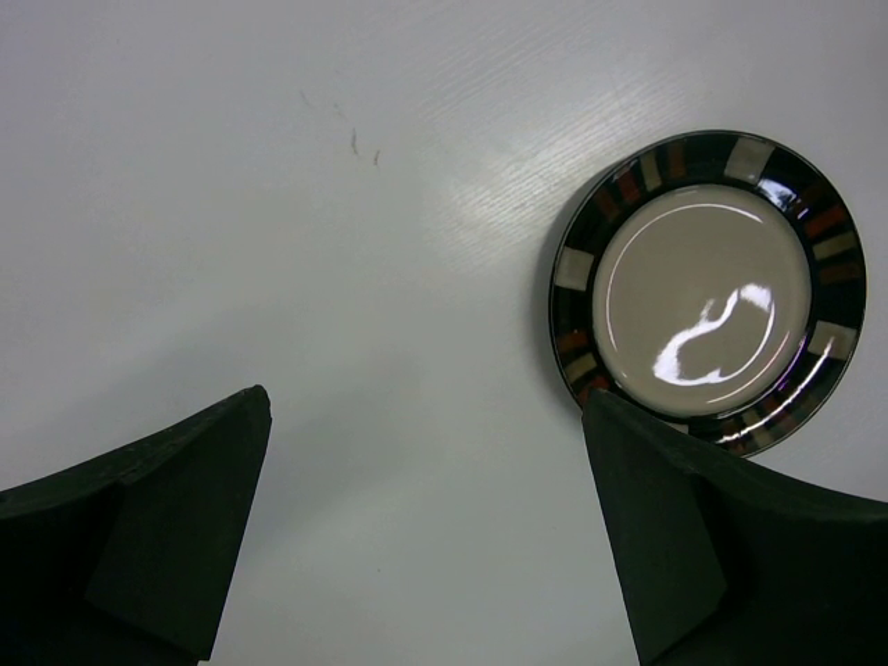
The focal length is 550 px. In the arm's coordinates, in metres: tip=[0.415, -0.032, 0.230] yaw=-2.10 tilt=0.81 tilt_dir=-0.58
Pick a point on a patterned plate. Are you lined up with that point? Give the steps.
Patterned plate: pixel (713, 242)
Where the gripper would land if lowered straight down: (418, 340)
Offset right in the image ≈ 0.202 m
Offset up in the image ≈ 0.066 m
Image right, in the arm's axes = (cos(yaw), sin(yaw)) = (cos(-2.10), sin(-2.10)) = (-0.505, -0.863)
Image up, in the arm's axes = (-sin(yaw), cos(yaw)) = (0.863, -0.505)
Move = offset right × image right + offset up × image up = 0.202 × (-0.505, -0.863) + 0.066 × (0.863, -0.505) = (-0.045, -0.208) m
New position = tip + move = (0.415, -0.032) + (-0.045, -0.208) = (0.370, -0.240) m
Length of the move = √((-0.045)² + (-0.208)²) = 0.213 m
Lined up (within 0.02 m)? 0.213 ≥ 0.02, so no
